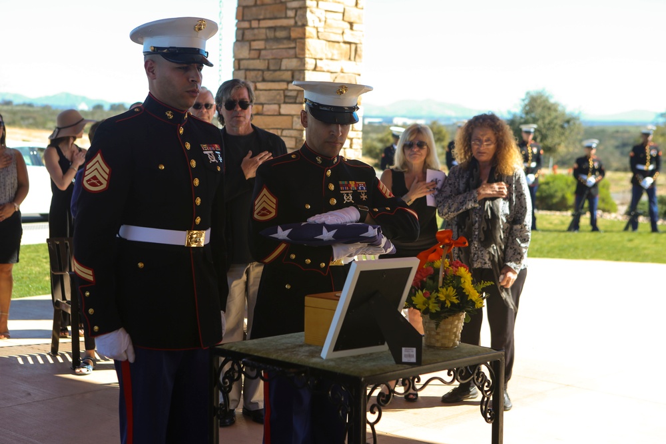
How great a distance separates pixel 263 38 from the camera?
8.80m

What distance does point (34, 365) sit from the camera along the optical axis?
636cm

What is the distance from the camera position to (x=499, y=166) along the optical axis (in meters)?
5.50

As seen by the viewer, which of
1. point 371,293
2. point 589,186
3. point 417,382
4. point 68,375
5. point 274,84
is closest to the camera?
point 371,293

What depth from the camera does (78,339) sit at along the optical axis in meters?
6.08

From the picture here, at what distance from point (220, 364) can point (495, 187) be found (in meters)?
2.67

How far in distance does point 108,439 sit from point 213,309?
1834mm

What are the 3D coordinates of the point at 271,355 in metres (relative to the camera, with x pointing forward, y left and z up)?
(3.02, 0.23, -0.50)

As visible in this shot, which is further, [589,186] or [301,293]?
[589,186]

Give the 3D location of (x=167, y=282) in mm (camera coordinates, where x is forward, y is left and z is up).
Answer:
(3135, 640, -235)

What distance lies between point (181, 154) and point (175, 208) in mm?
224

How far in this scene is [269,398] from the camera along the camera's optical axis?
355 centimetres

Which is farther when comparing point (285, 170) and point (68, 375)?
point (68, 375)

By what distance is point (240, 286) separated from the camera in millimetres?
5164

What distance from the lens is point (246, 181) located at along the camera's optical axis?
16.2ft

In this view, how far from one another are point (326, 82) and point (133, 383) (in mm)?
1484

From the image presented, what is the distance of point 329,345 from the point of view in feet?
9.57

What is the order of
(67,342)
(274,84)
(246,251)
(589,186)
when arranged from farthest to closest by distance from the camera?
(589,186) > (274,84) > (67,342) > (246,251)

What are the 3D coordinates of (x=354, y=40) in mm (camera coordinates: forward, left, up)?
(8930, -239, 1997)

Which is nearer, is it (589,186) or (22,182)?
(22,182)

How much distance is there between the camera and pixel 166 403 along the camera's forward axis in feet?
10.2

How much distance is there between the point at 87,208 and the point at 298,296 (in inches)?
41.6

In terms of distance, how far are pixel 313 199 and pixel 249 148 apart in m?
1.70
